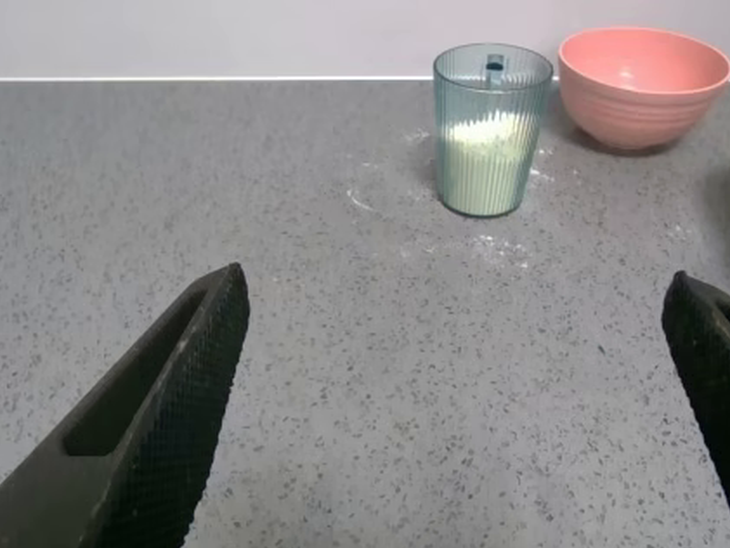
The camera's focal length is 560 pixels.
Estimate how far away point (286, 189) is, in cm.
48.3
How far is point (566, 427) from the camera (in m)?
0.312
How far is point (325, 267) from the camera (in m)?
0.409
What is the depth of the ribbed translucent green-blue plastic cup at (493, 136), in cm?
41.3
